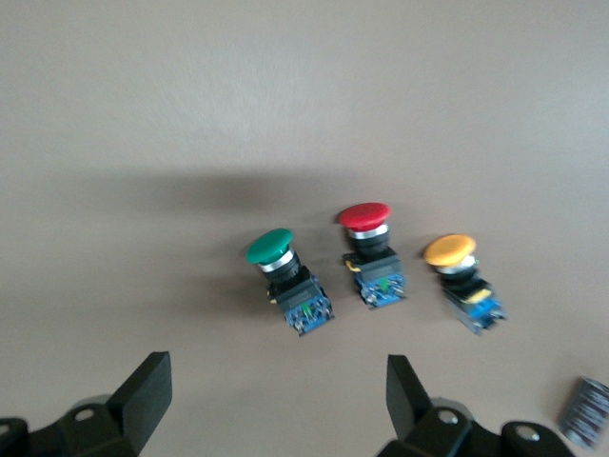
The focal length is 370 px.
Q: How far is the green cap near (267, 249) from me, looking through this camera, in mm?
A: The distance from the camera to the green cap near (267, 249) is 268mm.
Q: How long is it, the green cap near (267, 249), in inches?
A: The span of the green cap near (267, 249) along its longest direction is 1.5in.
